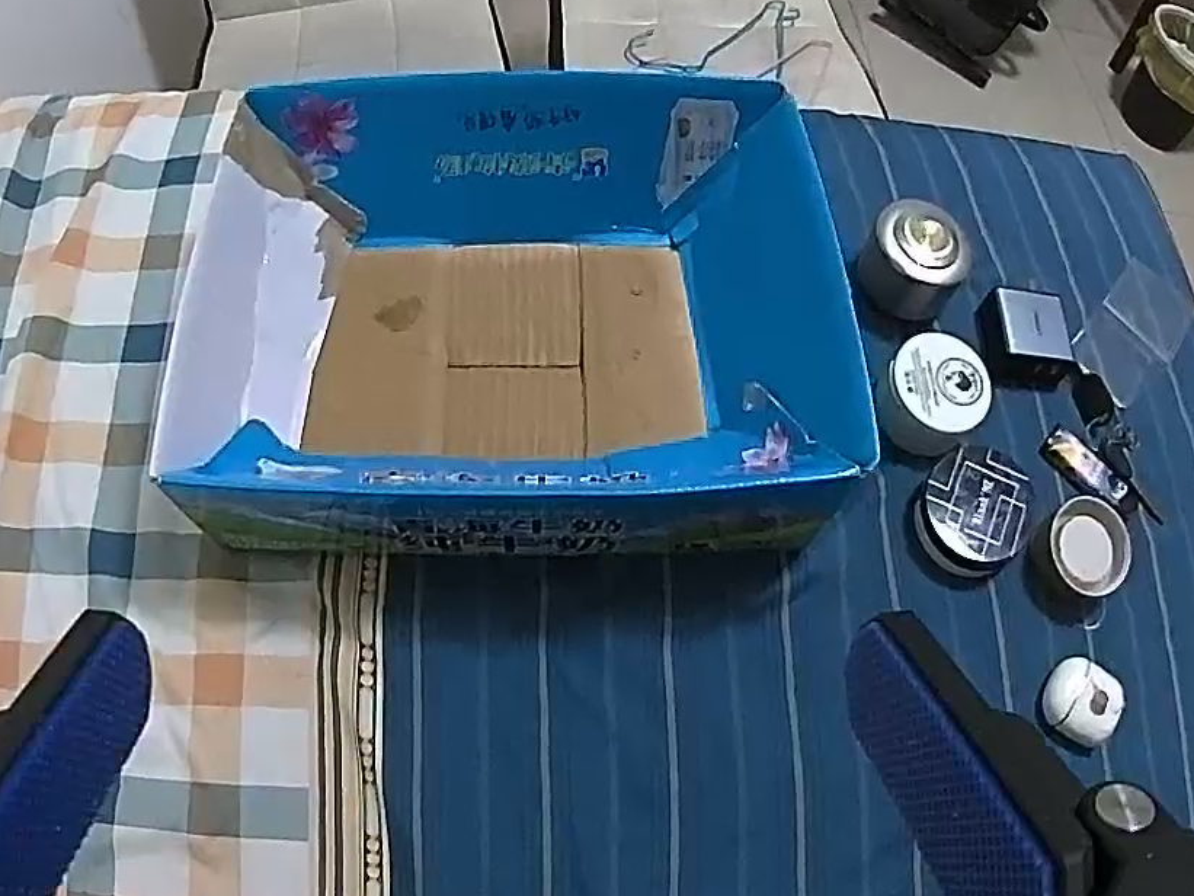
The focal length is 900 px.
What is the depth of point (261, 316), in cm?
50.2
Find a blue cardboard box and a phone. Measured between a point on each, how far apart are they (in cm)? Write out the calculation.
Blue cardboard box: pixel (604, 170), depth ≈ 52.8 cm
Phone: pixel (1065, 447), depth ≈ 48.1 cm
Difference in the image plane ≈ 33.9 cm
Depth difference = 52.8 - 48.1 = 4.7 cm
Distance = √(difference in the image plane² + depth difference²) = √(33.9² + 4.7²) = 34.2 cm
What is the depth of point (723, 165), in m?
0.518
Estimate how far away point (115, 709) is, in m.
0.106
